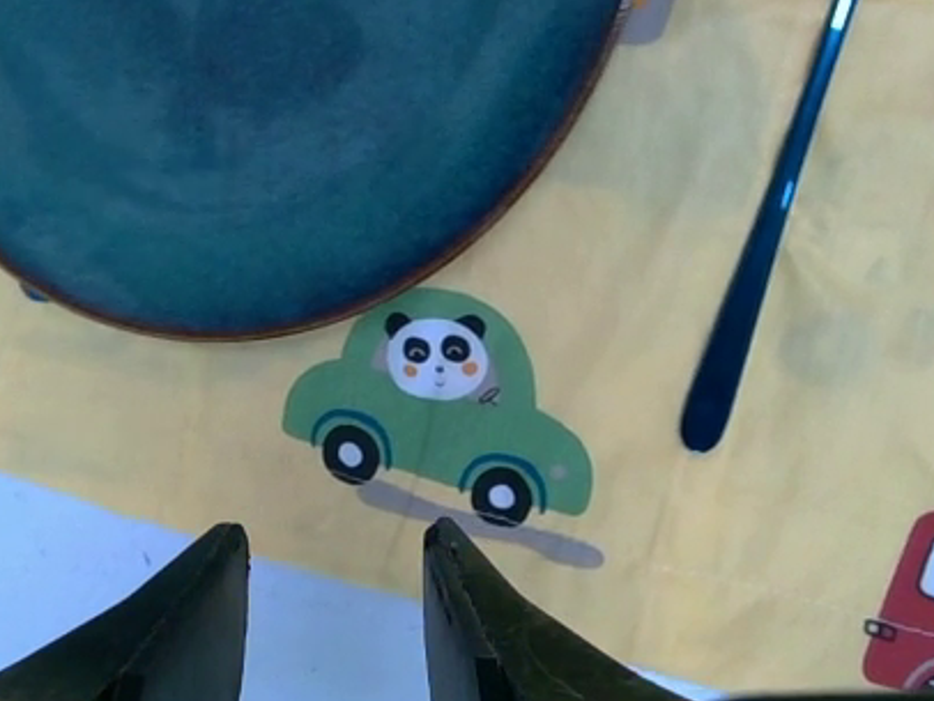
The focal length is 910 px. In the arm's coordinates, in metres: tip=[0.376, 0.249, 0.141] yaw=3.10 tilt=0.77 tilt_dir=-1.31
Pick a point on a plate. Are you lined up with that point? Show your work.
Plate: pixel (226, 70)
Going straight down, the gripper lands at: (459, 432)
Error right in the image ≈ -0.061 m
Error up in the image ≈ 0.100 m
Image right, in the arm's axes = (cos(yaw), sin(yaw)) = (cos(3.10), sin(3.10)) = (-0.999, 0.042)
Image up, in the arm's axes = (-sin(yaw), cos(yaw)) = (-0.042, -0.999)
Move = error right × image right + error up × image up = -0.061 × (-0.999, 0.042) + 0.100 × (-0.042, -0.999) = (0.057, -0.102) m
Target = tip + move = (0.376, 0.249) + (0.057, -0.102) = (0.433, 0.147) m
Distance to move = √(0.057² + (-0.102)²) = 0.117 m
Lined up (within 0.02 m)? 0.117 ≥ 0.02, so no
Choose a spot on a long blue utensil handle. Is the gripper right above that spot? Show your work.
Long blue utensil handle: pixel (776, 185)
Going straight down, the gripper lands at: (459, 432)
Error right in the image ≈ 0.078 m
Error up in the image ≈ 0.064 m
Image right, in the arm's axes = (cos(yaw), sin(yaw)) = (cos(3.10), sin(3.10)) = (-0.999, 0.042)
Image up, in the arm's axes = (-sin(yaw), cos(yaw)) = (-0.042, -0.999)
Move = error right × image right + error up × image up = 0.078 × (-0.999, 0.042) + 0.064 × (-0.042, -0.999) = (-0.081, -0.061) m
Target = tip + move = (0.376, 0.249) + (-0.081, -0.061) = (0.295, 0.188) m
Distance to move = √((-0.081)² + (-0.061)²) = 0.101 m
Lined up (within 0.02 m)? 0.101 ≥ 0.02, so no
